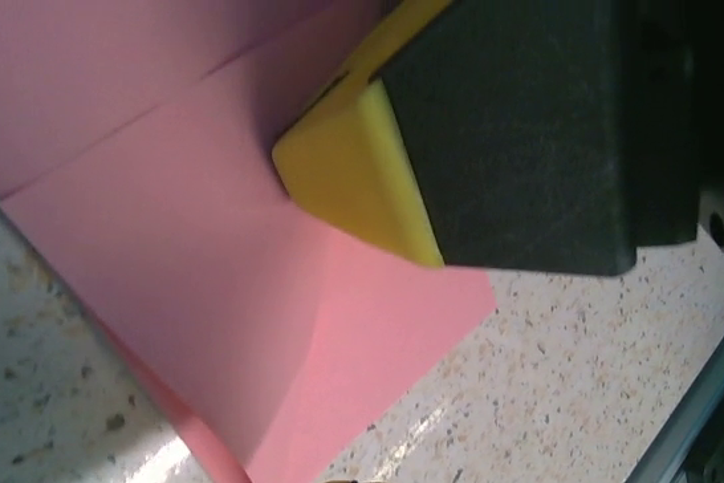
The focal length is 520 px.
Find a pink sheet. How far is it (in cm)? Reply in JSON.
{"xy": [273, 332], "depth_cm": 12.0}
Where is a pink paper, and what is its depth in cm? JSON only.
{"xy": [35, 78], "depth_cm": 8.5}
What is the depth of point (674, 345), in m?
0.251
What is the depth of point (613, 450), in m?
0.234
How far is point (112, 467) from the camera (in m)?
0.104
